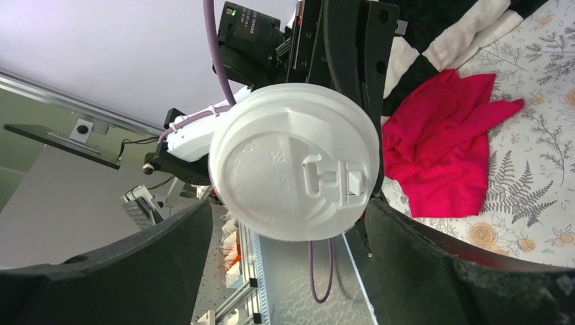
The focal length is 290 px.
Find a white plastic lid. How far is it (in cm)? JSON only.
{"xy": [294, 149], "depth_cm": 12.6}
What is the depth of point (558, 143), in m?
0.409
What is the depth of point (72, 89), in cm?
69.2
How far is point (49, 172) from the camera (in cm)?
213.8
